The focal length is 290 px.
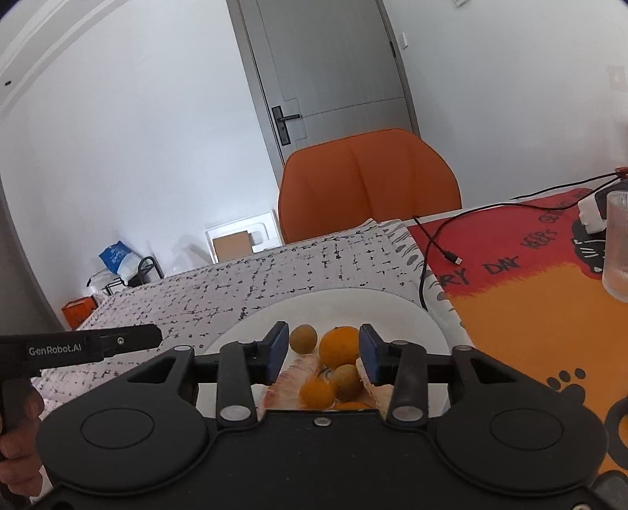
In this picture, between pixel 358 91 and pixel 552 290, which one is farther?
pixel 358 91

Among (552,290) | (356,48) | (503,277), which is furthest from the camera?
(356,48)

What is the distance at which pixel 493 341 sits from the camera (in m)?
0.218

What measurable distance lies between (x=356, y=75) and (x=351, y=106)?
19.8 centimetres

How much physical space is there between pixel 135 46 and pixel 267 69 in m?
0.963

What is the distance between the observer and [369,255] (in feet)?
1.338

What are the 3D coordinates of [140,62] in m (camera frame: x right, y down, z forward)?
(-1.165, -1.258, 1.276)

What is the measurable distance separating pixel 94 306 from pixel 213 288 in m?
2.183

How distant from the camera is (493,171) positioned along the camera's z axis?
92.6cm

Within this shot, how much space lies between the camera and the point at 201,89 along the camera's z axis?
1409mm

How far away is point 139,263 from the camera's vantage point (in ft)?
5.718

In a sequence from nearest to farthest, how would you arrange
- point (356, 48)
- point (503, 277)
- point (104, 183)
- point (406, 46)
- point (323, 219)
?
point (503, 277)
point (323, 219)
point (406, 46)
point (356, 48)
point (104, 183)

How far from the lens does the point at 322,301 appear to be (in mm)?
281

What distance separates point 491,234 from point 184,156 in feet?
5.655

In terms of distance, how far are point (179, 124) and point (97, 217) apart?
3.175ft

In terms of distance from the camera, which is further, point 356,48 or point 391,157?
point 356,48

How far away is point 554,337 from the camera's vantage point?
19.2cm

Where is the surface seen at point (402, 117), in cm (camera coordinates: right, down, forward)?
(46.7, -82.4, 152.6)

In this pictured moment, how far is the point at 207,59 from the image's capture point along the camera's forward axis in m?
1.328

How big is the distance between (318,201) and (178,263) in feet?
4.215

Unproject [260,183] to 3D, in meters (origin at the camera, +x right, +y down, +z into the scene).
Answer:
(-0.368, -0.447, 1.666)

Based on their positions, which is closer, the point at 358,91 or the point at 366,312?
the point at 366,312

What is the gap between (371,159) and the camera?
759mm
